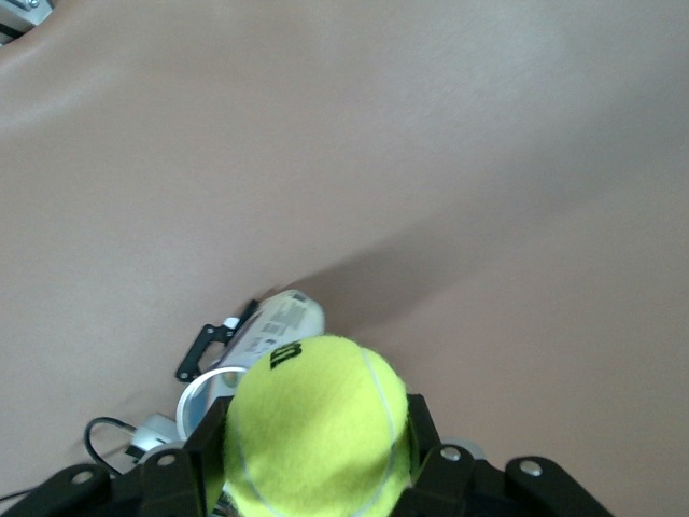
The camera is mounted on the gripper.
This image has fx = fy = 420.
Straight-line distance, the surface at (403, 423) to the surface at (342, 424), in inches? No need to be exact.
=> 1 in
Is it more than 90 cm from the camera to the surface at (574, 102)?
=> No
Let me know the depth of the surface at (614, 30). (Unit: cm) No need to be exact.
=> 39 cm
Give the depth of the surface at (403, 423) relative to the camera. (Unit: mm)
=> 131 mm
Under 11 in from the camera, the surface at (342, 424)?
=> Yes
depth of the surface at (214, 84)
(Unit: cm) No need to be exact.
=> 41 cm
